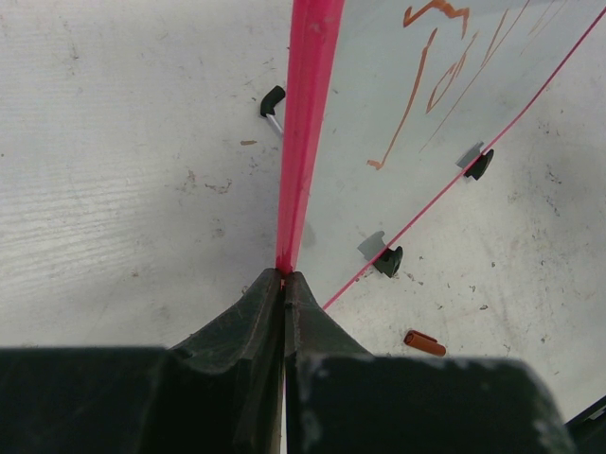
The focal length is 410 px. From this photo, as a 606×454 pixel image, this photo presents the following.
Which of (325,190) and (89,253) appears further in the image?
(325,190)

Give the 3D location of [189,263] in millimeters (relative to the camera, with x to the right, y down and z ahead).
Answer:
(-78, 25, 282)

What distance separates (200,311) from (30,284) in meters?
0.103

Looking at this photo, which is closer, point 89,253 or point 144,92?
point 89,253

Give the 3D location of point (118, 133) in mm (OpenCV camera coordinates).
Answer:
(-121, -61, 268)

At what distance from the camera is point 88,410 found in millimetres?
30

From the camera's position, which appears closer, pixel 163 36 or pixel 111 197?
pixel 111 197

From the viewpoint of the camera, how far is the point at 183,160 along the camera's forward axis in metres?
0.286

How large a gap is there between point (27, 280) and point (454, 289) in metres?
0.343

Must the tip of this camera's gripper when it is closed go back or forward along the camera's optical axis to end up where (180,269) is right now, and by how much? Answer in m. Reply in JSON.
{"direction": "forward", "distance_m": 0.129}

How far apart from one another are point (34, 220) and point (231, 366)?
23.6 cm

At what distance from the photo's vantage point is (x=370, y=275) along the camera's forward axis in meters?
0.348

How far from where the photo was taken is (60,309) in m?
0.245

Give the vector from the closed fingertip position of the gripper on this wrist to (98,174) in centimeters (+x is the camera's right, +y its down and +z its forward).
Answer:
(-12.5, -5.2, 11.2)

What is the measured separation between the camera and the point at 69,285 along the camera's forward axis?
0.815 ft

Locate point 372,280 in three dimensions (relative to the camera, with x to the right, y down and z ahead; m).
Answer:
(0.059, 0.045, 0.348)

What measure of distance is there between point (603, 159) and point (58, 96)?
59.7cm

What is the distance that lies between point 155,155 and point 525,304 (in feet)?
1.283

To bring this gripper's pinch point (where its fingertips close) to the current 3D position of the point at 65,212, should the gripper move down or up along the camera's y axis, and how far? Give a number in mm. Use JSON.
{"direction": "up", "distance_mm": 28}

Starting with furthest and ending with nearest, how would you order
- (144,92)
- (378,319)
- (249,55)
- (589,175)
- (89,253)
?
(589,175)
(378,319)
(249,55)
(144,92)
(89,253)

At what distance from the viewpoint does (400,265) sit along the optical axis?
1.183ft

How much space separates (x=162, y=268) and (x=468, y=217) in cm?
29.1

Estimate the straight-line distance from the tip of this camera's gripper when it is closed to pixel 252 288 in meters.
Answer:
0.029

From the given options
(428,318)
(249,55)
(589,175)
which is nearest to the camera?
(249,55)

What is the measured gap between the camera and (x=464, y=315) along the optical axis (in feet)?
1.281

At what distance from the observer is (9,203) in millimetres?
238

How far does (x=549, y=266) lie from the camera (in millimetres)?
454
